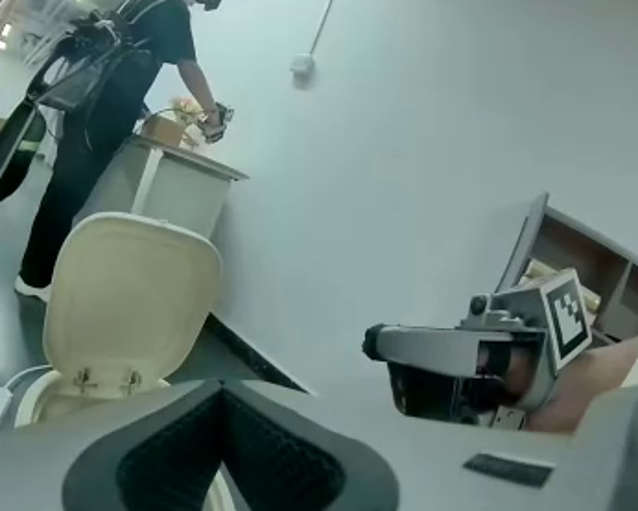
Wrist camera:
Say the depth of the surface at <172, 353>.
From the lens, the surface at <172, 353> is about 33.6 cm away.

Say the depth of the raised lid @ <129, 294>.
From the lens, the raised lid @ <129, 294> is about 26.4 cm away.

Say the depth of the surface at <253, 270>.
From the lens, the surface at <253, 270> is about 123.9 cm away.

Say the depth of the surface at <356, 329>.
From the lens, the surface at <356, 329> is about 107.0 cm away.

